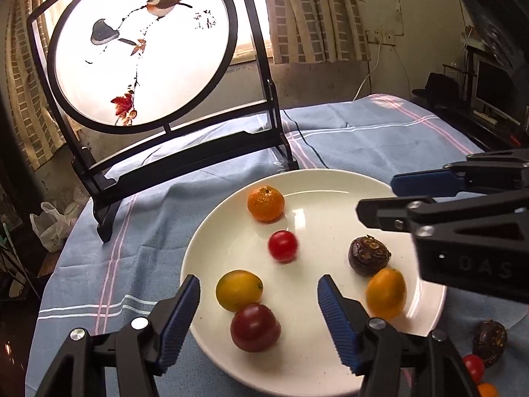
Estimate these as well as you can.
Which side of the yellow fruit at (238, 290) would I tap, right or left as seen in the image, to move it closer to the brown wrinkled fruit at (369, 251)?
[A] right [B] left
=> B
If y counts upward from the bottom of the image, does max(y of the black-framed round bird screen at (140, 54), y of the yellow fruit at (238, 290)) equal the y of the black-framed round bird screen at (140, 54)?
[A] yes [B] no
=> A
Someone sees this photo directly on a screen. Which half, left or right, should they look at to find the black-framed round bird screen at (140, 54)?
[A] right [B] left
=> B
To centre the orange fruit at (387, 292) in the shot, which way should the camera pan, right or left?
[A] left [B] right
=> B
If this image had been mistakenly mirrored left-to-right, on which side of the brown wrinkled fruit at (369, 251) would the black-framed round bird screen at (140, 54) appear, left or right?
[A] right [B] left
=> A
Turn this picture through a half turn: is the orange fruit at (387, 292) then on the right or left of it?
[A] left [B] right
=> A
